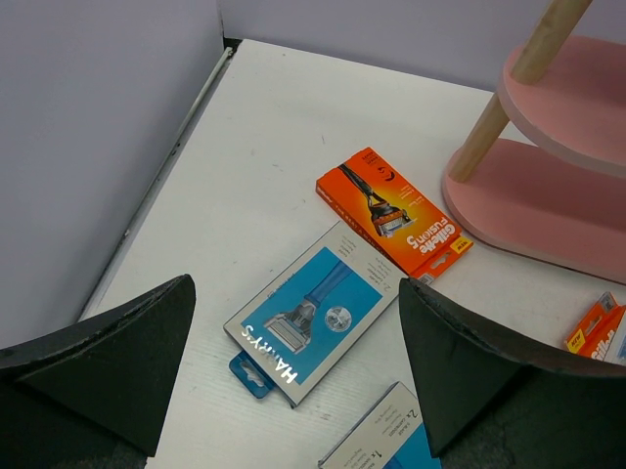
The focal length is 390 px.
[request] If the camera image were accidentally flipped horizontally twice, which side of the gripper would the orange pack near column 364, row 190 be on, left or right?
[reply] right
[request] After giving the photo a quarter turn to the left, is the gripper below or above the orange pack?
[reply] below
